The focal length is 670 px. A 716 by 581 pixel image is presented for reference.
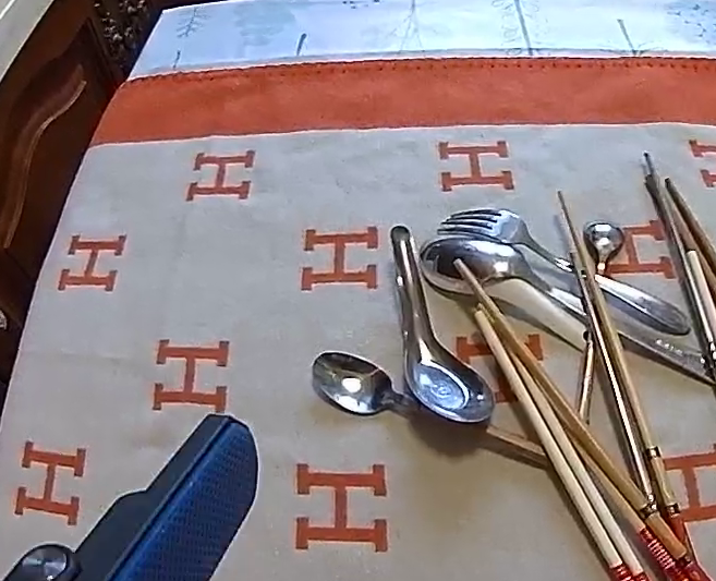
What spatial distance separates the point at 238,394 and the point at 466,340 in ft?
0.419

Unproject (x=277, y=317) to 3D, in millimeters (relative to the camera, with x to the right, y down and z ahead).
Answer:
(-46, 16, 383)

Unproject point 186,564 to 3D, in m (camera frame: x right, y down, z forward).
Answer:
(-0.028, 0.042, 0.096)

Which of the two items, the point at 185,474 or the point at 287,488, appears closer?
the point at 185,474

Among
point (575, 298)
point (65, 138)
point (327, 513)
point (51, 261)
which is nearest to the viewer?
point (327, 513)

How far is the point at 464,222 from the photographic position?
15.26 inches

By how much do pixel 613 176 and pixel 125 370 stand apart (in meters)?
0.324

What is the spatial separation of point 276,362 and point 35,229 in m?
0.330

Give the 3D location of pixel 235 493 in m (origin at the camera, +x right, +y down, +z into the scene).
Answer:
(-0.023, 0.035, 0.114)

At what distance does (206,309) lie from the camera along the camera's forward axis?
0.393 metres

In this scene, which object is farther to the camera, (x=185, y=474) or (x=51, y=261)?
(x=51, y=261)

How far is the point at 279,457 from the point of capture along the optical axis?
1.105 feet

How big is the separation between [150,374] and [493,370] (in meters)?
0.194

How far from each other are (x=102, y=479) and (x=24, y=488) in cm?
5.7

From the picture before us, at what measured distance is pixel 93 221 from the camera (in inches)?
17.62

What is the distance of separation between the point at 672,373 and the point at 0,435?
0.394 m

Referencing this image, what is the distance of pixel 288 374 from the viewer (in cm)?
36.3

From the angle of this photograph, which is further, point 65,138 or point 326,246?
point 65,138

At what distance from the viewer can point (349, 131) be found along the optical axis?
456 millimetres

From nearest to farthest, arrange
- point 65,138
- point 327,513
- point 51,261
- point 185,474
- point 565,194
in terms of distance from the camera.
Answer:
point 185,474
point 327,513
point 565,194
point 51,261
point 65,138

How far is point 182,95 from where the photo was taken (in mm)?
505

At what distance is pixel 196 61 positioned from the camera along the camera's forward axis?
536 millimetres

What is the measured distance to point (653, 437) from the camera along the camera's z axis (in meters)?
0.309
